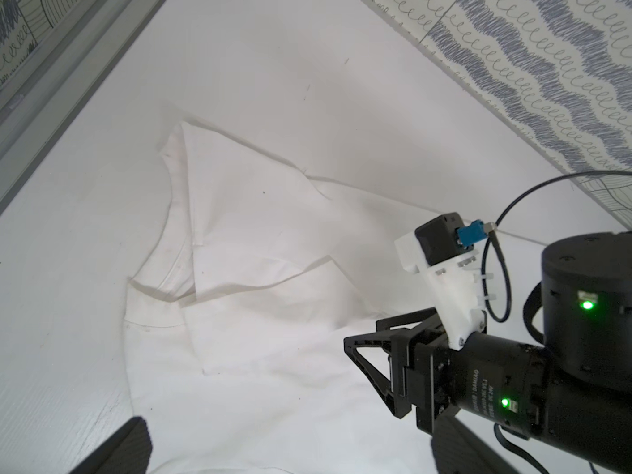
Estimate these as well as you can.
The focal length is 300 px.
Q1. Compute the distance along the gripper's forward axis from the finger tips to the white cloth near (284, 452). Answer in inches.
A1. In the gripper's forward direction, the gap from the tips to the white cloth near (284, 452) measures 5.4 inches.

Q2. Compute the lateral displacement of the white cloth near (284, 452) from the center of the fingertips. Answer in inches.
A2. The horizontal offset in the image from the tool tip to the white cloth near (284, 452) is 0.3 inches to the left.

Q3. To line the tool tip up with the white cloth near (284, 452), do you move up or down in the image?
A3. In my own camera frame, to point at the white cloth near (284, 452) I have to go down.

